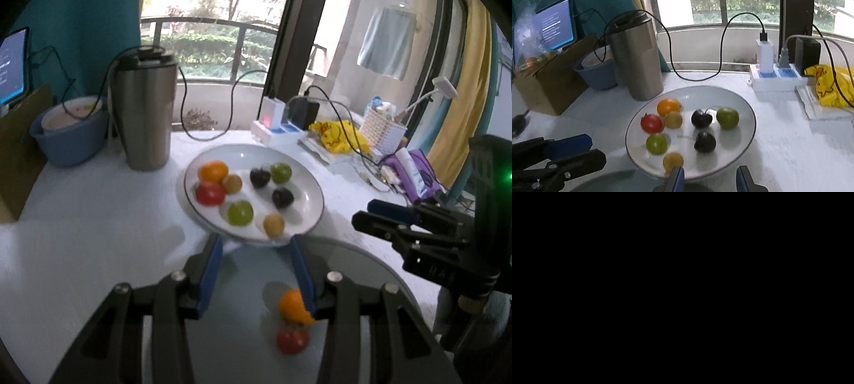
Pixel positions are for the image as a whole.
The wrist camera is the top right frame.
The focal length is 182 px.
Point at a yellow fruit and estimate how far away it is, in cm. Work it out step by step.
Position in the image: (672, 161)
Opposite edges: (663, 166), (682, 155)
Size in the image = sqrt((682 - 663)^2 + (166 - 155)^2) = 22 px
Actual size: about 2.6 cm
Distance from the camera = focal length * actual size / size in the image = 182 * 2.6 / 22 = 21.5 cm
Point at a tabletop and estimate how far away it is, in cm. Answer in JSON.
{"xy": [801, 166], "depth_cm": 19.6}
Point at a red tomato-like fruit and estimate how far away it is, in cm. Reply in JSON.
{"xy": [651, 123], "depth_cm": 24.7}
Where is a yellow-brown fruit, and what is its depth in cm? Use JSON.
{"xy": [673, 120], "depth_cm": 25.2}
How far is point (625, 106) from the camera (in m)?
0.34
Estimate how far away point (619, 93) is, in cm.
37.9
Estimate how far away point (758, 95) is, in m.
0.32
